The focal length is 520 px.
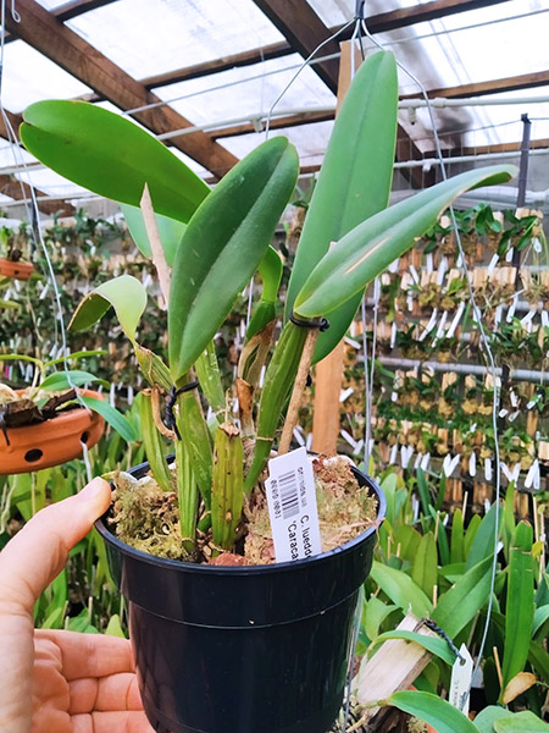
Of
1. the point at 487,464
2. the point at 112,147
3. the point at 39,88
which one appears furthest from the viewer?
the point at 39,88

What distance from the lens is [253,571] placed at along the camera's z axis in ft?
0.92

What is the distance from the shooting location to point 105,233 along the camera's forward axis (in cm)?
288

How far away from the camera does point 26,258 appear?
2.62 metres

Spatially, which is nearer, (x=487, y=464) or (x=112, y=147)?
(x=112, y=147)

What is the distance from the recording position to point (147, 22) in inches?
84.1

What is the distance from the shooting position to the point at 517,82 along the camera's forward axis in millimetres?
1969

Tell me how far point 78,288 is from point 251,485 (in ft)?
9.82

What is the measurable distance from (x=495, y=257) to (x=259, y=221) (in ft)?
5.37

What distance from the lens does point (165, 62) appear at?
2396 mm

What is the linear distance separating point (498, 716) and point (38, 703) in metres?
0.46

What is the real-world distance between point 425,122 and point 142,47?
130cm

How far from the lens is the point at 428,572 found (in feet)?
2.73

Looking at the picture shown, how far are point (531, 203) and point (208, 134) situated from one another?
5.57 feet

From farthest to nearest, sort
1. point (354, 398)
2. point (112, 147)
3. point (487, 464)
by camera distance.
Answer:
point (354, 398) → point (487, 464) → point (112, 147)

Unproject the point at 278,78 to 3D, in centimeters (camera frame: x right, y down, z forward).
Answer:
(2, -123, 222)

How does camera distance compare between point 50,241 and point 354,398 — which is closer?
point 354,398

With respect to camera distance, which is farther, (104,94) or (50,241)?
(50,241)

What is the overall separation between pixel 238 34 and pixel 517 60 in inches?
42.3

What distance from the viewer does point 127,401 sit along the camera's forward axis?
112 inches

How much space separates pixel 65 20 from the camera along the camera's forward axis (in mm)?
2293

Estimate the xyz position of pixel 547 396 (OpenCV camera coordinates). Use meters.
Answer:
(0.96, 0.11, 1.83)

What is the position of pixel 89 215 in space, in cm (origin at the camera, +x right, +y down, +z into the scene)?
(-119, -97, 333)
